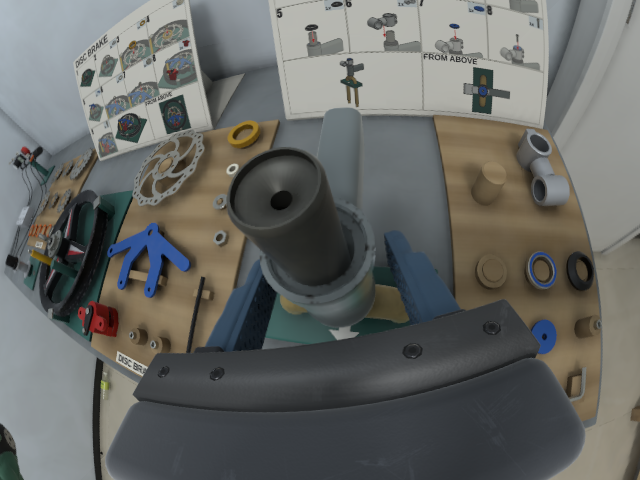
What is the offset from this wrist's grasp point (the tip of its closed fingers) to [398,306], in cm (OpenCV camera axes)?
(5.5, 3.9, 3.8)

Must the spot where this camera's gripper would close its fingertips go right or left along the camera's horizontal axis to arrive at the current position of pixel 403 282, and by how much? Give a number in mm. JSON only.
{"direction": "right", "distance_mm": 30}

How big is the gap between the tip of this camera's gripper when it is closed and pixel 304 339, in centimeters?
11.3

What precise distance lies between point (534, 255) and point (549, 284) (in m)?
0.035

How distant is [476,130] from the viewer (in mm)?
301

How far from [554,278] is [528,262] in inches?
1.49

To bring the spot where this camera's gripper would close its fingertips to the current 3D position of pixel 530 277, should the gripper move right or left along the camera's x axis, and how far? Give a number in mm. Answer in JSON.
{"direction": "right", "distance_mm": 206}

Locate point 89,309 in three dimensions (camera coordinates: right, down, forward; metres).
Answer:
(-0.323, 0.097, 0.257)

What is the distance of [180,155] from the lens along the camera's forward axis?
1.324 ft

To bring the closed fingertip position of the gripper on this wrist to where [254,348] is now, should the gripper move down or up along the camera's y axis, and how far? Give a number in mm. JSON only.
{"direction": "down", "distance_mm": 35}

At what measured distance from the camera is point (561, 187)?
8.14 inches

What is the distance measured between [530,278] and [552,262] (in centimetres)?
3.7

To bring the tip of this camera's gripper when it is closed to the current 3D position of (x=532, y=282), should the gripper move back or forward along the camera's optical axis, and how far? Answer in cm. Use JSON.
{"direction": "forward", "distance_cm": 4.9}

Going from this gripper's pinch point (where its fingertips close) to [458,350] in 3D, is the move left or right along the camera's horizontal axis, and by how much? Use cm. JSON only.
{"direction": "right", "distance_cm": 2.6}

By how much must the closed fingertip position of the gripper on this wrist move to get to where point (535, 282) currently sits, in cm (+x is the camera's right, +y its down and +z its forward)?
(21.1, 3.1, 4.6)

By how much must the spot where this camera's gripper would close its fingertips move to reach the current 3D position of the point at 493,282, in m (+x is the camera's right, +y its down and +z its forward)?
(0.165, 0.030, 0.064)

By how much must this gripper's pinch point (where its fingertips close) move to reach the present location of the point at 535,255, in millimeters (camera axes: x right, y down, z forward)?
(219, 5, 56)

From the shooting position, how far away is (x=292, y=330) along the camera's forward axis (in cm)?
23.5

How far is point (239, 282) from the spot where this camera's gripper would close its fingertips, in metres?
0.174

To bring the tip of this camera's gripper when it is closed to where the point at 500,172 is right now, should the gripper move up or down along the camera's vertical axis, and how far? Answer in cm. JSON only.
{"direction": "up", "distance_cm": 8.2}
